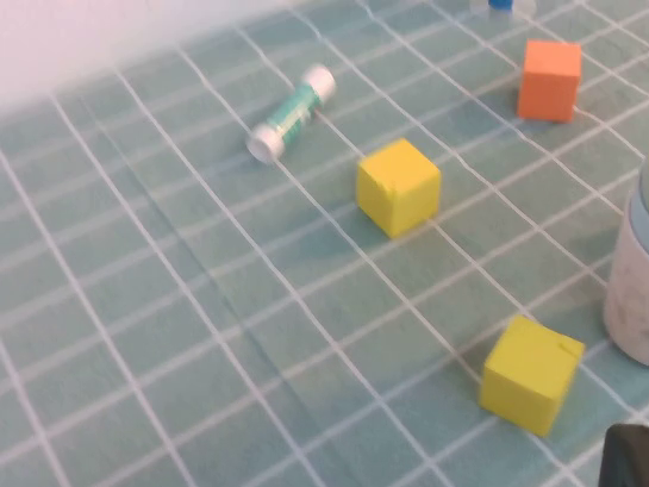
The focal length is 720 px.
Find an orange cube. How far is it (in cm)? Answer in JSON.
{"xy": [551, 62], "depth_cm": 47.5}
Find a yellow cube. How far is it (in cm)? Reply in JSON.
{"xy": [530, 368], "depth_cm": 32.9}
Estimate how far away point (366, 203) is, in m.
0.430
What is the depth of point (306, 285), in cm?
40.9
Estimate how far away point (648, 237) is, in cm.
30.5
